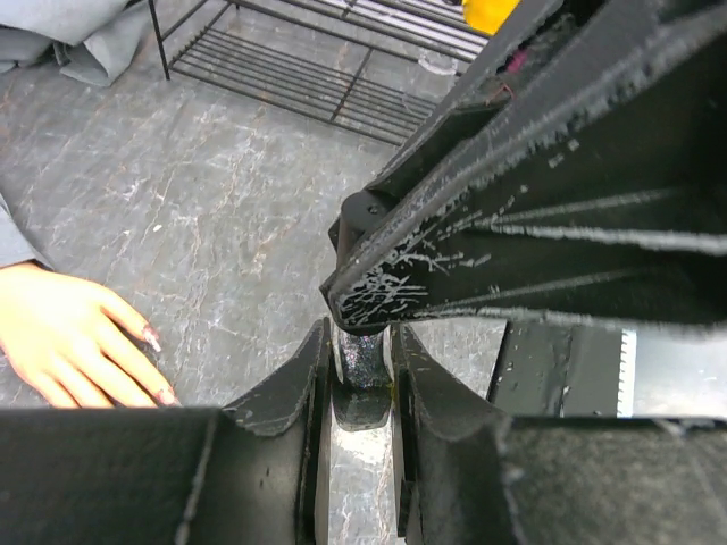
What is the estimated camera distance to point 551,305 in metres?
0.091

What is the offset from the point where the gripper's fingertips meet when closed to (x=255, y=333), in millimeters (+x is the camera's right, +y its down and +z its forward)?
(-100, 34, 244)

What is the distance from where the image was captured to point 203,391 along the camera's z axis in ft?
1.180

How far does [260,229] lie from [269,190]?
0.054 m

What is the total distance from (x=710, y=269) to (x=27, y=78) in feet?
2.187

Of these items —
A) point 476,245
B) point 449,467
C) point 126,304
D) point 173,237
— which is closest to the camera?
point 449,467

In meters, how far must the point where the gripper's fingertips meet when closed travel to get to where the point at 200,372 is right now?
0.266

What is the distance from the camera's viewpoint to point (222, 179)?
478mm

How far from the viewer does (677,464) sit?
33 mm

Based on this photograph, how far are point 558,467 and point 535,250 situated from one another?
2.08 inches

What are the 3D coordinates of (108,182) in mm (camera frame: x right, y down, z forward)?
(-268, -94, 453)

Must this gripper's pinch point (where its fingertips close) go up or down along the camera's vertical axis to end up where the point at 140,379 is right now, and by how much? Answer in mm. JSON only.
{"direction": "down", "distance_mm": 62}

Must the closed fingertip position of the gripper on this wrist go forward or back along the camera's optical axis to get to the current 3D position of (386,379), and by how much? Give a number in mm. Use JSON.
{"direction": "back", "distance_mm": 36}

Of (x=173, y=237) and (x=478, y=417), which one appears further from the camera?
(x=173, y=237)

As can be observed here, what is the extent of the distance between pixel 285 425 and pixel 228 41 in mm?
660

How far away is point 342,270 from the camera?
3.87 inches

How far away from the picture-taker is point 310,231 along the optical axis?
0.462 m

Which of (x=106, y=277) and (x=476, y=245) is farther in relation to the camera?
(x=106, y=277)

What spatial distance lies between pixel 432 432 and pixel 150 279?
396 mm

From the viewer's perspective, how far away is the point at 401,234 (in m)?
0.082

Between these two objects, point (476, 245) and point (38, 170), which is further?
point (38, 170)

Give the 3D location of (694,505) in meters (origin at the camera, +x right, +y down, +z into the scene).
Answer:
(0.023, 0.016, 0.031)

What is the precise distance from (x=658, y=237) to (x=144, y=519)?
0.082 meters

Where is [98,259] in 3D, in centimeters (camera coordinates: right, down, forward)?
(-25.0, -1.3, 40.5)

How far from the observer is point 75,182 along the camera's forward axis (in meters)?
0.446

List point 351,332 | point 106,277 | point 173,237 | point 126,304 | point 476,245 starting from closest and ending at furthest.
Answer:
point 476,245, point 351,332, point 126,304, point 106,277, point 173,237

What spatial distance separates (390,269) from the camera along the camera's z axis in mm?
86
